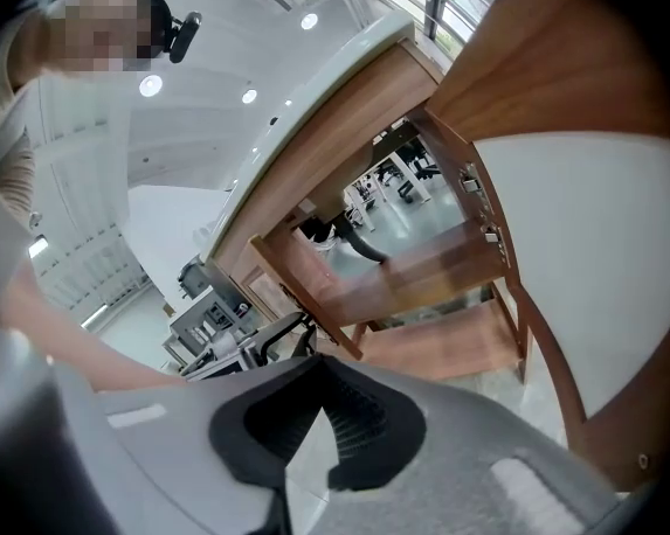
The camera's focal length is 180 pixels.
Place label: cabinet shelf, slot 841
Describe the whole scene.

A tilted, wide-angle view shows a gripper in front of an open brown cabinet with a pale top, in a bright indoor space with a white ceiling. A person with a blurred face is at the left edge, wearing something dark on their head. Office-style chairs and white-legged tables can be seen through the cabinet, and grey equipment stands in the background.

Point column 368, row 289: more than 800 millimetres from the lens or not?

no

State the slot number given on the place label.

Slot 841

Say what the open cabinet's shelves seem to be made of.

They seem to be made of brown wood or a wood-look board.

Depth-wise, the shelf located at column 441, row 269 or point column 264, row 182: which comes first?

point column 264, row 182

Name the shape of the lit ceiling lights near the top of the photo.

Round

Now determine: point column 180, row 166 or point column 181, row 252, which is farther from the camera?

point column 180, row 166

